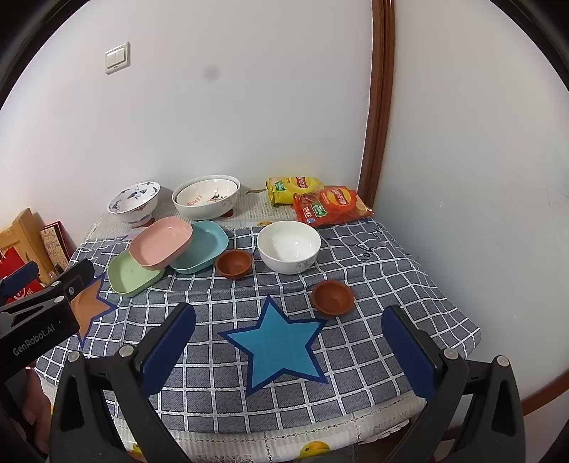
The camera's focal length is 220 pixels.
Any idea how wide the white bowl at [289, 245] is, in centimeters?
12.0 cm
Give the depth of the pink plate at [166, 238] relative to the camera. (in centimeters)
44.3 cm
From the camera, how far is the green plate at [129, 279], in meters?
0.389 m
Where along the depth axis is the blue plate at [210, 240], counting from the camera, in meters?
0.497 m
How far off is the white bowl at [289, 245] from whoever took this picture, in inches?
18.3 in
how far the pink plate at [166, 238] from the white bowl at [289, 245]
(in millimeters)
278 mm
